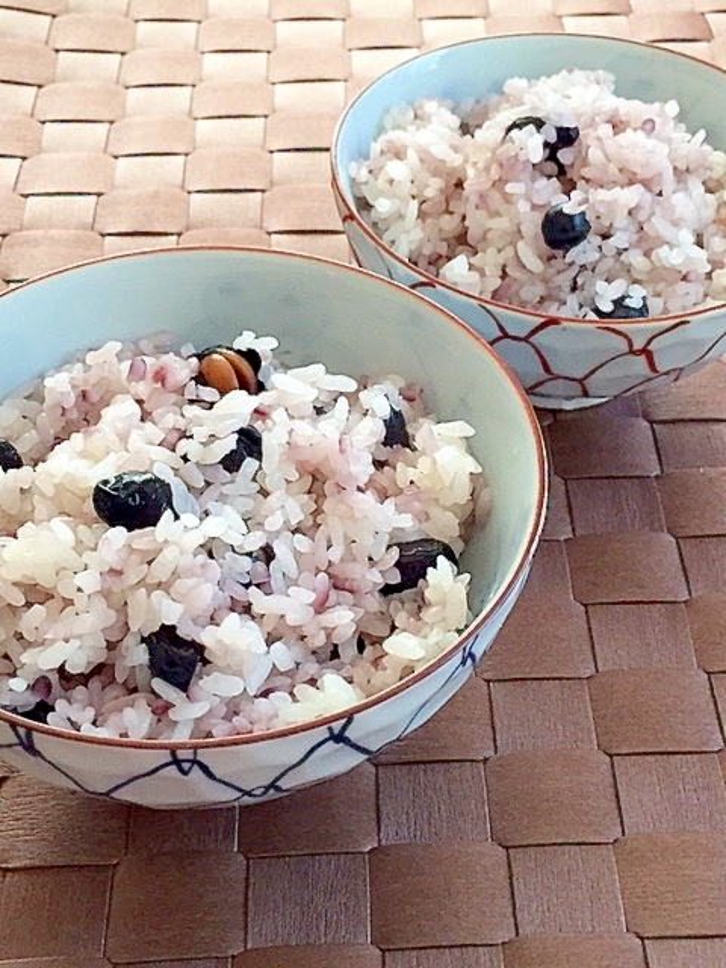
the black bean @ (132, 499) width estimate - 0.011 m
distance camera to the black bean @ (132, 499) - 0.339 m
